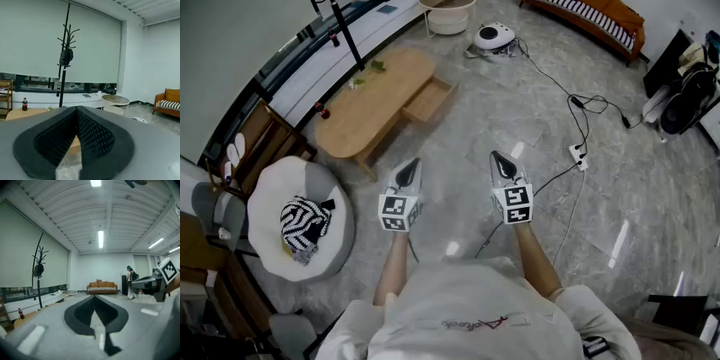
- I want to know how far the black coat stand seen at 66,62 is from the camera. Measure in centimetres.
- 149 centimeters
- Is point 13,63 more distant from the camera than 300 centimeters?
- No
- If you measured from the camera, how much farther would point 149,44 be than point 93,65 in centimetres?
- 49 centimeters
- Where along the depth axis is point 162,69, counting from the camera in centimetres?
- 269 centimeters
